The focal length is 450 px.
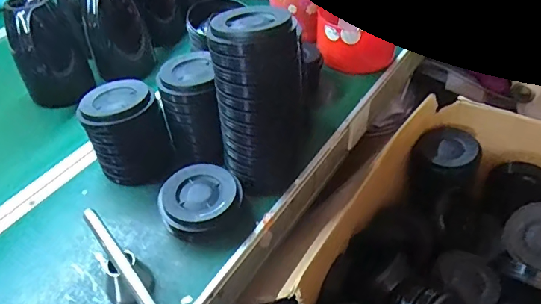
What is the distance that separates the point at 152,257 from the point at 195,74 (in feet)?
0.974

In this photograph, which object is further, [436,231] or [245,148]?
[436,231]

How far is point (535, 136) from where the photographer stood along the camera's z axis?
2.963ft

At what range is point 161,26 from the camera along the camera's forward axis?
1.059 m

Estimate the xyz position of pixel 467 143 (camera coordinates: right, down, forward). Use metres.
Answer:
(0.398, -0.018, 0.912)

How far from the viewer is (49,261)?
0.646m

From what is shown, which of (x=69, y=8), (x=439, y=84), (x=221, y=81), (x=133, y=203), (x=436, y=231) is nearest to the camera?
(x=221, y=81)

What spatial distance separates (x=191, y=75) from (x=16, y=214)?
13.79 inches

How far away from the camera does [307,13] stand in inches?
39.88

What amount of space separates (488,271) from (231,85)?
22.42 inches

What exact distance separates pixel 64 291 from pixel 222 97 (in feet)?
1.136

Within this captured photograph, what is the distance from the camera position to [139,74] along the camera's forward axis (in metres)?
1.006

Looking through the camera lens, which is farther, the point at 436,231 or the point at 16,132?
the point at 16,132

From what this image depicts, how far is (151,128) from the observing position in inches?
28.84

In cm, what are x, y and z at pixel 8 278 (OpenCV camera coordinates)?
(-36.9, 17.7, 63.0)

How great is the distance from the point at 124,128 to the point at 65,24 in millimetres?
354

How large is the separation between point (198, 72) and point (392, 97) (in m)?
0.731

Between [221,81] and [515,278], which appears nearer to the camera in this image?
[221,81]

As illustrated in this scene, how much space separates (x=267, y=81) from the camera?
0.642m

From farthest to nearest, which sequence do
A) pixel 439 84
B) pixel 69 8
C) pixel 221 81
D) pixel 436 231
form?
pixel 439 84 > pixel 69 8 > pixel 436 231 > pixel 221 81

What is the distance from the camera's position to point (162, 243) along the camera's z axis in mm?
665

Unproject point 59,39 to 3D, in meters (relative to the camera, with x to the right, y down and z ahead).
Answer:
(-0.427, -0.228, 0.906)

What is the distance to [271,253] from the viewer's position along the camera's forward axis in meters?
0.819
